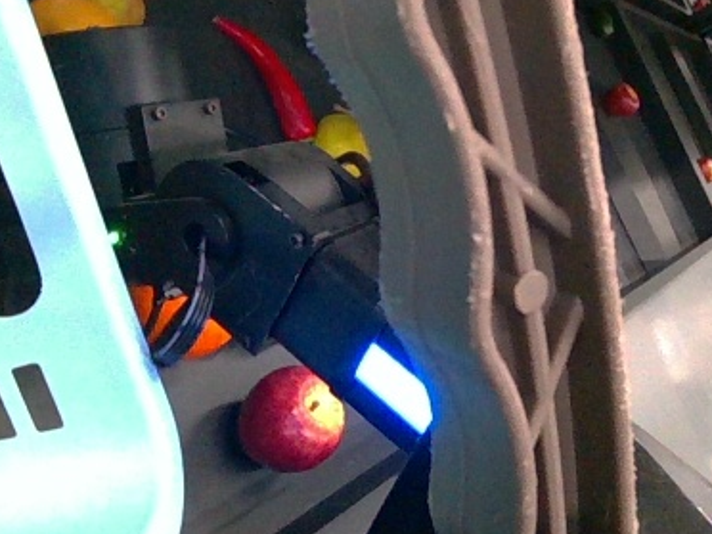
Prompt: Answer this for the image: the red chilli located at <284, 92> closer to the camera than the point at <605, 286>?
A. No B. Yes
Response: A

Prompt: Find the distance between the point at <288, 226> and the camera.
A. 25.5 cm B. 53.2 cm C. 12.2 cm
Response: A

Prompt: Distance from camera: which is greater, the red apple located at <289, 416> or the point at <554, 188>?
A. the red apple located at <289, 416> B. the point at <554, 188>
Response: A

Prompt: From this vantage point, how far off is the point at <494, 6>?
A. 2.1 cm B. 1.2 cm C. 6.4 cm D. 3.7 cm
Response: C

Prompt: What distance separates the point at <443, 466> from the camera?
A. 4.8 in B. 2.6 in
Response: B

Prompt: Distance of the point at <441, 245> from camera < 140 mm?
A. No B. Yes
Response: B

